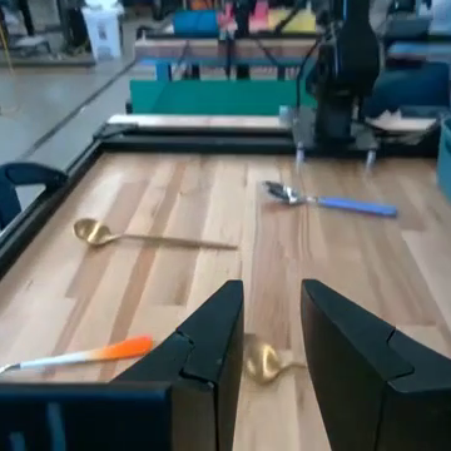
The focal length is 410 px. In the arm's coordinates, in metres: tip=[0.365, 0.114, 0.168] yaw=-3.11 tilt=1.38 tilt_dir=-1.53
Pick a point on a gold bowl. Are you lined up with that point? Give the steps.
Gold bowl: pixel (262, 363)
Where the gripper would land if lowered vertically: below the picture
Gap right in the picture ≈ 0.003 m
Gap up in the picture ≈ 0.127 m
Picture right, in the arm's axes = (cos(yaw), sin(yaw)) = (cos(-3.11), sin(-3.11)) = (-1.000, -0.032)
Picture up, in the arm's axes = (-sin(yaw), cos(yaw)) = (0.032, -1.000)
Move = gap right × picture right + gap up × picture up = 0.003 × (-1.000, -0.032) + 0.127 × (0.032, -1.000) = (0.001, -0.127) m
Target = tip + move = (0.365, 0.114) + (0.001, -0.127) = (0.366, -0.013) m
Length of the move = √(0.001² + (-0.127)²) = 0.127 m
Lined up (within 0.02 m)? 0.127 ≥ 0.02, so no
